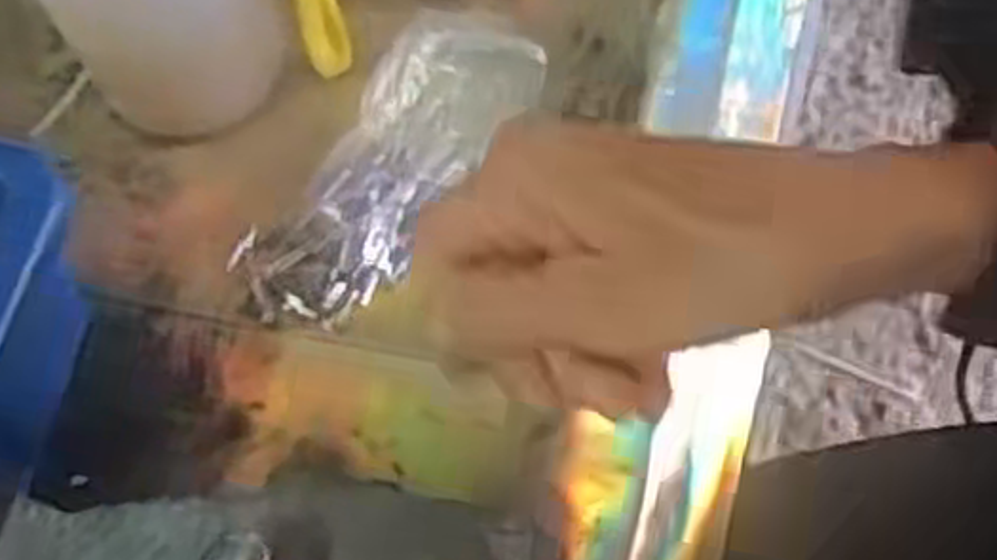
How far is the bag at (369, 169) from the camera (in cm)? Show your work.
Endpoints: (504, 22), (269, 324)
True size ≈ 11.8 cm
Size in pixels = sqrt((504 - 269)^2 + (324 - 22)^2) = 383 px
Focal length ≈ 1420 px
Depth = focal length * true size / size in pixels = 1420 * 11.8 / 383 = 43.7 cm
